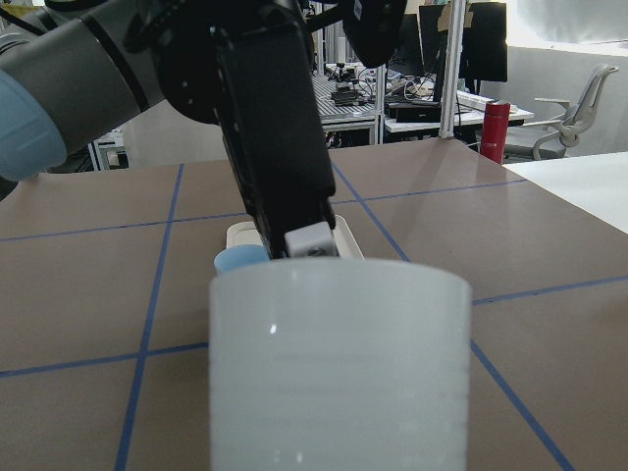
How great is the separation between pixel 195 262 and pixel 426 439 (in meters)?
0.64

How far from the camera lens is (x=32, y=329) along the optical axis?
2.025 feet

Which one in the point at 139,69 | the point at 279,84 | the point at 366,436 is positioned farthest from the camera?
the point at 139,69

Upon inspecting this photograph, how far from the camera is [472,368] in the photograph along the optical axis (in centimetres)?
51.8

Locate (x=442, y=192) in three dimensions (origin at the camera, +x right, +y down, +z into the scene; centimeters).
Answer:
(27.8, -9.0, 99.5)

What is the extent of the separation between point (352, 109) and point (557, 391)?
167.5 cm

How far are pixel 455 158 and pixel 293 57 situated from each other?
106.7 cm

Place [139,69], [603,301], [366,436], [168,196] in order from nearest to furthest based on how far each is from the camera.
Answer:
1. [366,436]
2. [139,69]
3. [603,301]
4. [168,196]

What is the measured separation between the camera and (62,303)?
2.202 feet

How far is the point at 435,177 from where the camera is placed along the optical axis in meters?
1.08

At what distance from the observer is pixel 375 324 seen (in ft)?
0.55

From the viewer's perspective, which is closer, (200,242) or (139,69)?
(139,69)

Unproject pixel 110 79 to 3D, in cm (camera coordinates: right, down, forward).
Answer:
(-14.1, -10.6, 31.3)

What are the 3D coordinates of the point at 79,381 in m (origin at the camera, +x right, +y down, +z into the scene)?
(-0.273, 0.171, 0.525)

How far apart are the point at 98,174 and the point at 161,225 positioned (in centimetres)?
44.0

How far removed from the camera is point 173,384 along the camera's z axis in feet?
1.69

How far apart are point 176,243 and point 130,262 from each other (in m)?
0.09

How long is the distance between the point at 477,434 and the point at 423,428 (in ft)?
1.04

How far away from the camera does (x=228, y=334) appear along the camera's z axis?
182mm

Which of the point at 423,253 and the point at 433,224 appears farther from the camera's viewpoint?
the point at 433,224

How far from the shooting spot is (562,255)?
0.73 meters

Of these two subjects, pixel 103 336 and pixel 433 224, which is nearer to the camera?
pixel 103 336

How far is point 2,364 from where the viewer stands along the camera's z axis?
0.56 m
